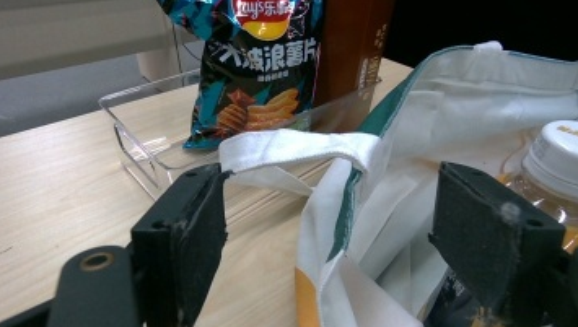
I want to know how far the spot at <370, 54> is from the camera. Reply in plain English.
About 35 centimeters from the camera.
How far does the camera sit from the spot at <227, 319>? Reply in plain English.
Around 24 centimeters.
From where this photo was taken, how far away is the spot at <352, 277>? Reply in plain English.
23 centimeters, roughly.
Depth to the spot at <82, 137>, please. Reply in plain English.
About 43 centimeters from the camera.
Please report the distance between the lens and the spot at <25, 287>. Reply in plain English.
Looks like 26 centimeters.
Could you estimate how far the spot at <232, 200> is from the camera? Reply in plain English.
I'd estimate 34 centimeters.
distance camera the spot at <192, 222>
Reply in plain English.
The camera is 7 centimeters from the spot at <192, 222>.
